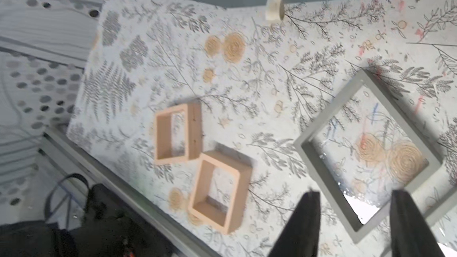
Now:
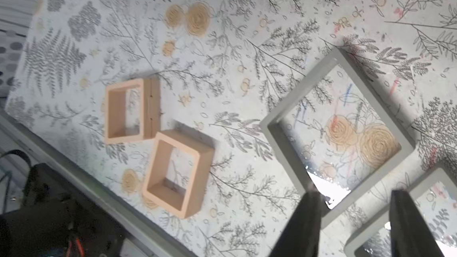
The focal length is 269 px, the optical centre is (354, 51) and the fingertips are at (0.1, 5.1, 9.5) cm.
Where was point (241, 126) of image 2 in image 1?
[276, 146]
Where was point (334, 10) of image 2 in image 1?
[358, 34]
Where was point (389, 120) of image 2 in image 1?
[416, 137]
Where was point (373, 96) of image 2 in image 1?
[399, 113]
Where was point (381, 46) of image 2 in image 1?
[404, 66]
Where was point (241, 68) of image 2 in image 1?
[275, 91]
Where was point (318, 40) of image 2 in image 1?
[345, 62]
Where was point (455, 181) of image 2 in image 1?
out of view
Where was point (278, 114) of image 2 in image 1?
[310, 133]
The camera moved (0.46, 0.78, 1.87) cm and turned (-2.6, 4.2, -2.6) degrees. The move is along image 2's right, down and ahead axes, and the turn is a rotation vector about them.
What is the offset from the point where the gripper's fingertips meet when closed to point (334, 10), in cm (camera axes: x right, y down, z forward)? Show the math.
Same point in image 1: (358, 34)
Lens distortion: small, but non-square pixels can throw off triangulation
Depth: about 27.6 cm
Right of the camera: about -2.1 cm
Down from the camera: about -4.0 cm
Offset = (right, down, depth) - fingertips = (-2.1, -4.0, 27.6) - (0.1, 5.1, 9.5) = (-2.2, -9.1, 18.1) cm
Between the fingers? no
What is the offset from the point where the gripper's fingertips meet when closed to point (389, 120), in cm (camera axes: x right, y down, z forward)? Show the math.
Same point in image 1: (416, 137)
Lens distortion: small
Without the rotation = (416, 137) rotated by (2.6, -4.2, 2.6) degrees = (391, 125)
Parallax in y = 125 - 120 = 5 px, too small to triangulate
Depth: about 23.1 cm
Right of the camera: about 3.0 cm
Down from the camera: about 5.5 cm
Offset = (right, down, depth) - fingertips = (3.0, 5.5, 23.1) - (0.1, 5.1, 9.5) = (2.9, 0.4, 13.6) cm
Between the fingers? no
